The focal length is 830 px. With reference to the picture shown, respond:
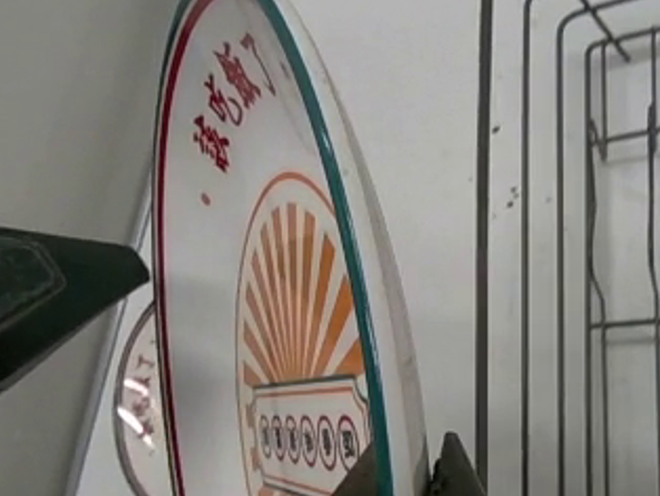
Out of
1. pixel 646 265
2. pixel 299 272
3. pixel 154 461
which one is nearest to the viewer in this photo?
pixel 299 272

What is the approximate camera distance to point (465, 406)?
1.675ft

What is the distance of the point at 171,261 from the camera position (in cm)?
26.3

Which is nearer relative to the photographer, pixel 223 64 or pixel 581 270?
pixel 223 64

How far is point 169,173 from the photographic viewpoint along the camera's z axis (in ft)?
0.812

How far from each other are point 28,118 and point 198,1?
0.605m

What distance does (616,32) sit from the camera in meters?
0.508

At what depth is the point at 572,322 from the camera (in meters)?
0.478

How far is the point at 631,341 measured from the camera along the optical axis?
1.481 feet

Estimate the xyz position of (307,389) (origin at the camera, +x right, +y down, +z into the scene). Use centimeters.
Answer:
(-0.5, 3.3, 19.0)

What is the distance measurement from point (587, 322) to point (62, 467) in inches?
22.38

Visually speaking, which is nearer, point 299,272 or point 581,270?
point 299,272

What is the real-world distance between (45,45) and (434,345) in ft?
1.441

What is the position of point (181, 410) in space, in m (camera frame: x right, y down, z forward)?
(-0.047, 0.052, 0.267)

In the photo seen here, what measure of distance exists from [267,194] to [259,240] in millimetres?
15

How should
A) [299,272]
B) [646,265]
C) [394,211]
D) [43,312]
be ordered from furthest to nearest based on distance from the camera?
[394,211]
[646,265]
[43,312]
[299,272]

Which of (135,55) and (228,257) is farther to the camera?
(135,55)

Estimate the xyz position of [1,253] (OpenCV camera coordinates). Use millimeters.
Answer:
(-80, 2, 219)

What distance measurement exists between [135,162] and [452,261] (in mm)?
407

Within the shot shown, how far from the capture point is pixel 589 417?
1.494ft

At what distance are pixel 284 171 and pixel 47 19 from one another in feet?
2.075

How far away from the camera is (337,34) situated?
66.4 centimetres

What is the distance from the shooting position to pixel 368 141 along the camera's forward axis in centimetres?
61.7
